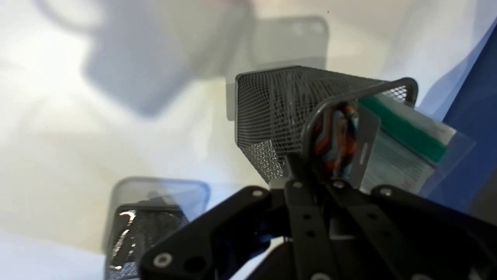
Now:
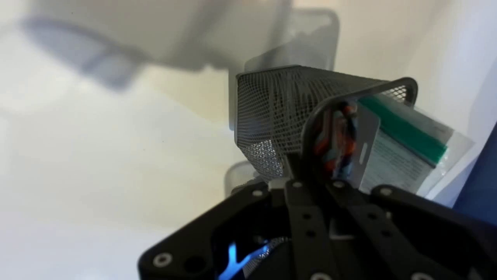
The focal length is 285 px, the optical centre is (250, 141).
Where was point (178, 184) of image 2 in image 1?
[57, 183]
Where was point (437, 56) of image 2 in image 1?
hidden
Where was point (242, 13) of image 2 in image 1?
[175, 27]
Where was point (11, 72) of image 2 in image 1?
out of view
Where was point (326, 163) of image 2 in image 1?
on the gripper
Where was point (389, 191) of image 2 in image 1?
on the gripper
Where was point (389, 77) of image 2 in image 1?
hidden
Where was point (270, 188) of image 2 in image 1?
on the gripper
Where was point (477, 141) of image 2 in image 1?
hidden
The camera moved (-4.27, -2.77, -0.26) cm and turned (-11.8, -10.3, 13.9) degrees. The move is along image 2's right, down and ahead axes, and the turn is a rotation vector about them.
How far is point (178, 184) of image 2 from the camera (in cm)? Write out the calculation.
Match in image 1: (57, 183)
Lens distortion: small
Without the rotation = (57, 183) rotated by (11.8, 10.3, -13.9) degrees = (134, 158)
Shift in x = 134 - 178 = -44 px
Pixels from centre = 134 - 250 = -116 px
Depth = (focal length * move right - pixels from centre * move ahead) / shift = (285 * (-4.27) - (-116) * (-0.26)) / (-44) = (-1216.95 - 30.16) / (-44) = -1247.11 / (-44) = 28.3 cm
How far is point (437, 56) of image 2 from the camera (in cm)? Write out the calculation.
Match in image 1: hidden, so can't triangulate
Depth ~ 33.9 cm
